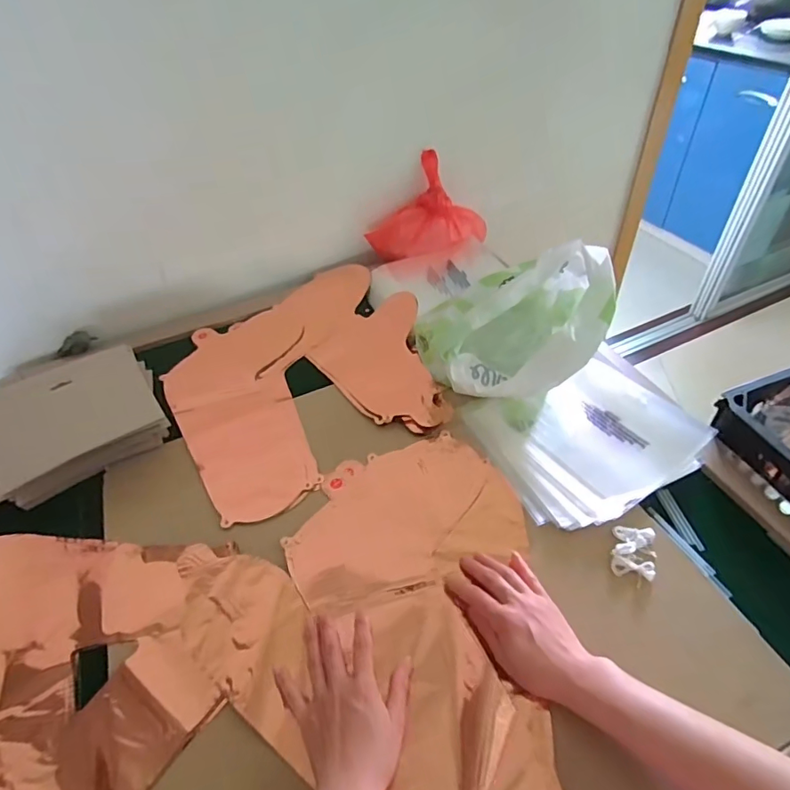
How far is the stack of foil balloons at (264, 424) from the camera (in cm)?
76.9
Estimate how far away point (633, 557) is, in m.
0.53
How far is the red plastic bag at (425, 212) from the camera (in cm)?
94.9
